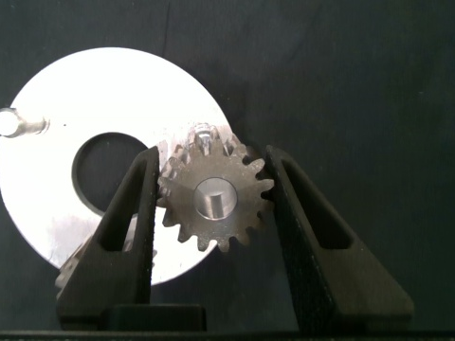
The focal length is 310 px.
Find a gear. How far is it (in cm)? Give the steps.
Location: (210, 186)
Edges: (169, 158), (255, 228)
Size in the image = sqrt((255 - 169)^2 + (228 - 158)^2) = 111 px
Actual size ≈ 3.8 cm
Distance = focal length * actual size / size in the image = 310 * 3.8 / 111 = 10.6 cm
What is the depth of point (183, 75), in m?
0.158
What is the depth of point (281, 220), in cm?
10.0
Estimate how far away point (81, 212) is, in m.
0.178
